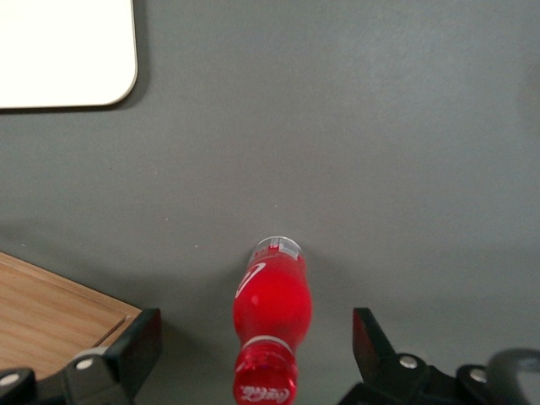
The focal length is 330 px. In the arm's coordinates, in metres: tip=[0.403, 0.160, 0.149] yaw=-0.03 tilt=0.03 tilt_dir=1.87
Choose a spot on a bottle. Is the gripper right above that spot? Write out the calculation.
Bottle: at (272, 302)
Going straight down, the gripper lands at: (258, 284)
Error right in the image: about 0.008 m
Error up in the image: about -0.006 m
Image right, in the arm's axes = (cos(yaw), sin(yaw)) = (cos(-0.03), sin(-0.03)) = (1.000, -0.030)
Image up, in the arm's axes = (-sin(yaw), cos(yaw)) = (0.030, 1.000)
Move = error right * image right + error up * image up = 0.008 * (1.000, -0.030) + (-0.006) * (0.030, 1.000) = (0.008, -0.006) m
Target = tip + move = (0.403, 0.160) + (0.008, -0.006) = (0.411, 0.154) m
Distance to move = sqrt(0.008^2 + (-0.006)^2) = 0.010 m
Lined up (within 0.02 m)? 0.010 < 0.02, so yes
